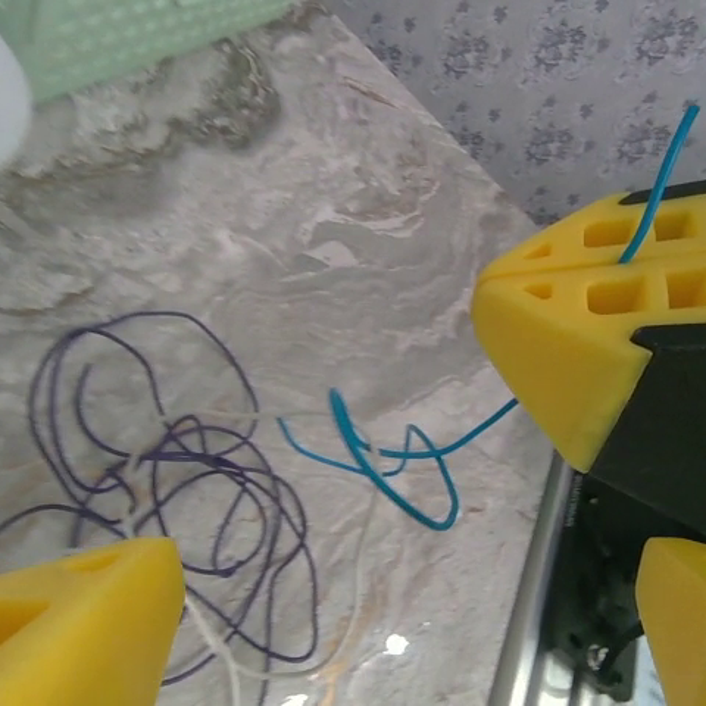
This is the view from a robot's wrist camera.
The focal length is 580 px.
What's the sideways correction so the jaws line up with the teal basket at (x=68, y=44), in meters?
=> left: 0.153 meters
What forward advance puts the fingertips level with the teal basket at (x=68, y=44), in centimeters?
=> about 21.9 centimeters
